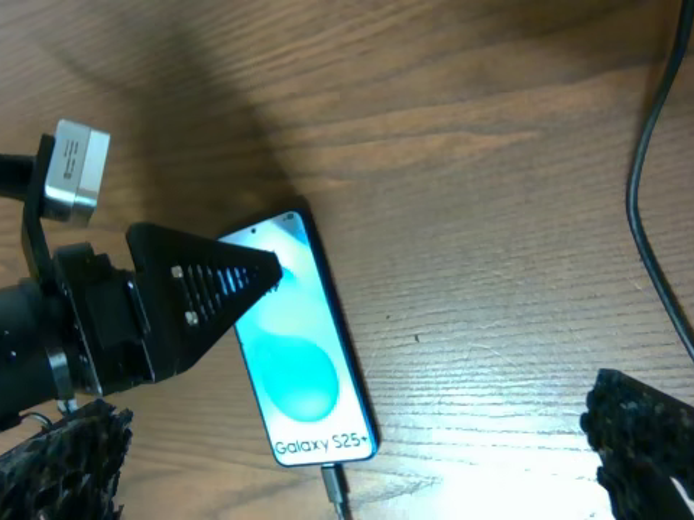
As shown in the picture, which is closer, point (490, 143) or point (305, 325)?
point (490, 143)

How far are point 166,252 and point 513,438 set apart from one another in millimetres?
200

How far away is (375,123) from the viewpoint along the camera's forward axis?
264 mm

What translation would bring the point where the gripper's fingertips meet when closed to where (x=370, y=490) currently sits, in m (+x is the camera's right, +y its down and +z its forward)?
(0.017, 0.107, 0.193)

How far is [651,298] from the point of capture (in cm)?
22.0

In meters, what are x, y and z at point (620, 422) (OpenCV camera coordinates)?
(0.048, 0.029, 0.083)

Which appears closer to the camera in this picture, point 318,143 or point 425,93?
point 425,93

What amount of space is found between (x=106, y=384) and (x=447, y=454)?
0.601 feet

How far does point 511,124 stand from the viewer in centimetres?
23.6

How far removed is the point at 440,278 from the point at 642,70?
0.440 ft

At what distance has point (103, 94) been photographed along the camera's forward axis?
1.135 ft

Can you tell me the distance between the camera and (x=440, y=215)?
0.255 metres

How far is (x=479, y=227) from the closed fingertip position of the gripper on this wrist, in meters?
0.176

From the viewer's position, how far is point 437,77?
24.8 cm

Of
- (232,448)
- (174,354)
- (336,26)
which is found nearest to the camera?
(174,354)

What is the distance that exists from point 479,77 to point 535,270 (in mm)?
103

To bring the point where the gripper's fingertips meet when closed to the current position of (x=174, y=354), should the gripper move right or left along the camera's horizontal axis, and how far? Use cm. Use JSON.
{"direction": "left", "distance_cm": 6.8}

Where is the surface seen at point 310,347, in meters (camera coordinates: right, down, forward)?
(-0.023, 0.053, 0.286)

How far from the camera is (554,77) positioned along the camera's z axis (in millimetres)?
227

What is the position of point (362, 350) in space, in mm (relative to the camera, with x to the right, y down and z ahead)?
(9, 54, 281)

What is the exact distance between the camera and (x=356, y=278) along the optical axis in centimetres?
27.8

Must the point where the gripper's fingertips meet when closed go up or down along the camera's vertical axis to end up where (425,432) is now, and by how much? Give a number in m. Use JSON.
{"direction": "down", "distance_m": 0.065}

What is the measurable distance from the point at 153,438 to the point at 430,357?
0.234 m

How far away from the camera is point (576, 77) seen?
223mm

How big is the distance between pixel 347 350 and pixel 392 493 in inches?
3.54

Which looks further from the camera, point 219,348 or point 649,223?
point 219,348

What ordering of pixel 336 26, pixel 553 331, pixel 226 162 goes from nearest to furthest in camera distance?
pixel 553 331 → pixel 336 26 → pixel 226 162
